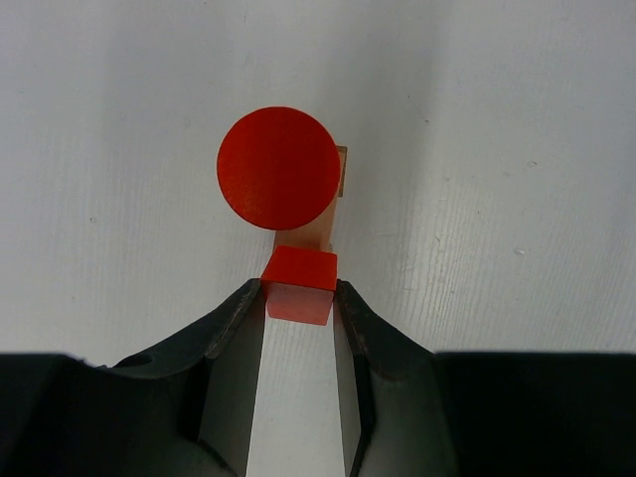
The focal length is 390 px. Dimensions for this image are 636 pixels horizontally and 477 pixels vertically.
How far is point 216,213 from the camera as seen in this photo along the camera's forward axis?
0.238m

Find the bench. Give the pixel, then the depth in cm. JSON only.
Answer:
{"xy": [498, 198], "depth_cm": 23.3}

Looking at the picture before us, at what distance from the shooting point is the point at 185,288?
246 millimetres

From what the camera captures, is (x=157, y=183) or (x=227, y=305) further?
(x=157, y=183)

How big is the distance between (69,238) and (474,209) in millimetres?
252

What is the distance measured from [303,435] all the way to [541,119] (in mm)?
249

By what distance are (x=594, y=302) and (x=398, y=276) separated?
12.6 cm

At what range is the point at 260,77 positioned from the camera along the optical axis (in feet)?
0.735

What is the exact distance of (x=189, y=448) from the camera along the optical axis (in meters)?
0.065

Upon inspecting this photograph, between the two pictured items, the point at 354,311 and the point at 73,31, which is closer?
the point at 354,311

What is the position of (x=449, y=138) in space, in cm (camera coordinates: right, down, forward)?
(8.0, -6.2, 22.8)

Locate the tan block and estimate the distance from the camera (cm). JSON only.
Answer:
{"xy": [315, 233], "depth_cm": 17.9}

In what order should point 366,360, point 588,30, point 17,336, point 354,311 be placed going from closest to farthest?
point 366,360
point 354,311
point 588,30
point 17,336

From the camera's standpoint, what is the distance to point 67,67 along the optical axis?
225 mm

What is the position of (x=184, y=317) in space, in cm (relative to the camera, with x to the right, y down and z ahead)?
(-8.4, 4.7, 24.9)

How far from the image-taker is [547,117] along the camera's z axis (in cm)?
22.4

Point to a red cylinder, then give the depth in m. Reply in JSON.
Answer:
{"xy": [278, 169], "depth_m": 0.074}

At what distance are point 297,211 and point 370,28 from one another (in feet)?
0.615

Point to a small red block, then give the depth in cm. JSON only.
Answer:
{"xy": [298, 283], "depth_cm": 12.8}

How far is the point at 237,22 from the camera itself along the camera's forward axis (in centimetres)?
21.9

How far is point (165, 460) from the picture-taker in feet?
0.189
